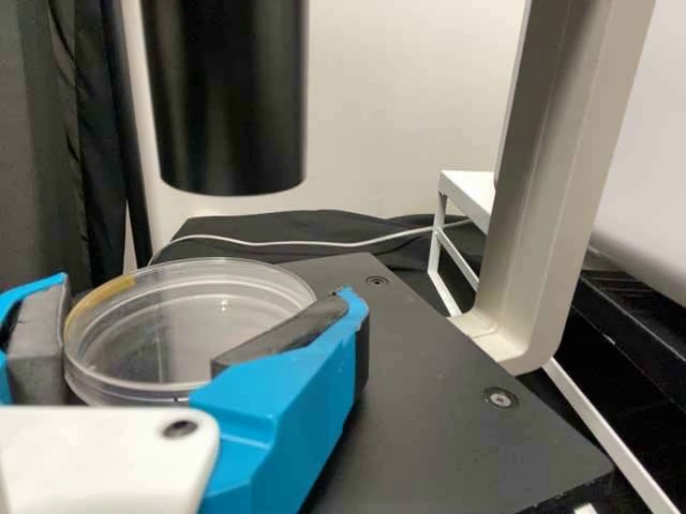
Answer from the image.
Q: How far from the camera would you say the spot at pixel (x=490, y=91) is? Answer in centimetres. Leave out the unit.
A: 80.1
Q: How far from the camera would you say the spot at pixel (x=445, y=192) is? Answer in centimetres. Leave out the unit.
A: 56.8
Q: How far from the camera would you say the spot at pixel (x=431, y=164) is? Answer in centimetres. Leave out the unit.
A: 83.9
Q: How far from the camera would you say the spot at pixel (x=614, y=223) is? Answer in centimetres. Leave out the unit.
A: 30.4
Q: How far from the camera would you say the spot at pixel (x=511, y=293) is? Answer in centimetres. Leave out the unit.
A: 23.2
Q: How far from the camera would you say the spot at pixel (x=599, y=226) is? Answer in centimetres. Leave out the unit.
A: 31.7
